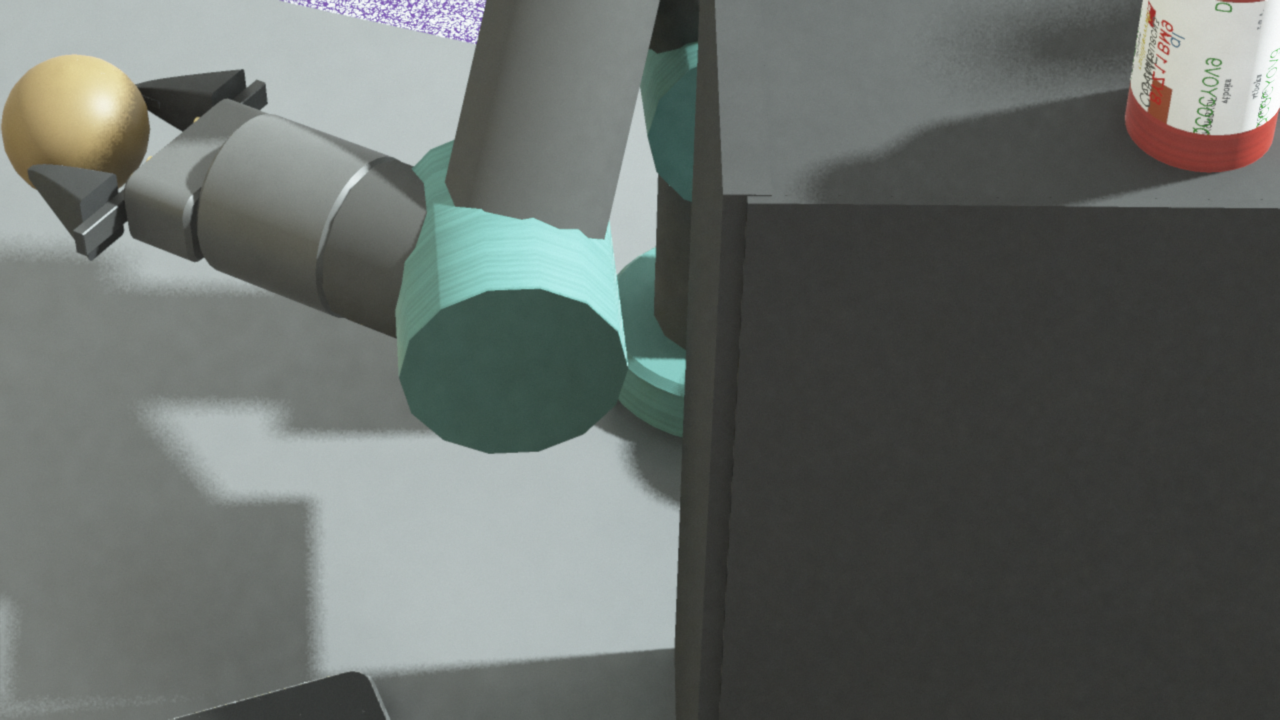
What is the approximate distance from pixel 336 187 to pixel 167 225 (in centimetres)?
8.5

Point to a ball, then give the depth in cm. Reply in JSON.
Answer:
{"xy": [76, 118], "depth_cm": 140.2}

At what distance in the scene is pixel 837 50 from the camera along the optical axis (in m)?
1.026

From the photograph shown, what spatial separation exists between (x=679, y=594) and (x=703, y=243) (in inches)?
10.91

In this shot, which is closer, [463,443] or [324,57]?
[463,443]

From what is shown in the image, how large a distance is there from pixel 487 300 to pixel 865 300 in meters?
0.307

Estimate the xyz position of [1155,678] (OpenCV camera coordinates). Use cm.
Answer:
(18.3, 11.3, 112.1)

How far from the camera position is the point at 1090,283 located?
0.992 metres

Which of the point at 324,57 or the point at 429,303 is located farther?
the point at 324,57

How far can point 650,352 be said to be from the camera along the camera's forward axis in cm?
152.2

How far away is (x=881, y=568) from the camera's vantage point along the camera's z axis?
108.1 cm

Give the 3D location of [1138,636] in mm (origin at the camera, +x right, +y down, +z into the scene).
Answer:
(175, 97, 1106)

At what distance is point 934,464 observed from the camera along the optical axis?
1.047 m

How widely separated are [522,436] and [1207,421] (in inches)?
14.81

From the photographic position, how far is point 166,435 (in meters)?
1.524

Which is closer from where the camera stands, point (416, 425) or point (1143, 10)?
point (1143, 10)

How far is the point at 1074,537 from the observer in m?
1.071

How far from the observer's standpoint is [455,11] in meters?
2.847
